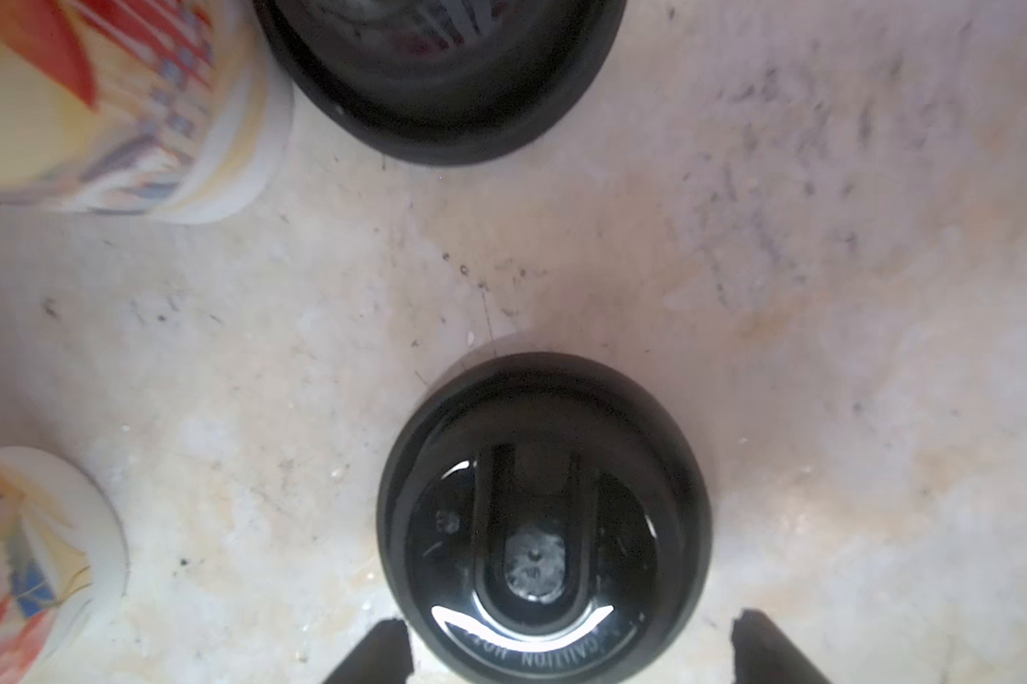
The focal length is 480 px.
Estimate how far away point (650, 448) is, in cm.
11.7
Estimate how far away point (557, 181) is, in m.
0.121
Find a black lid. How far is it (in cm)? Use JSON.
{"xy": [544, 522], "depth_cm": 10.7}
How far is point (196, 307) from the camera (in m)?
0.132
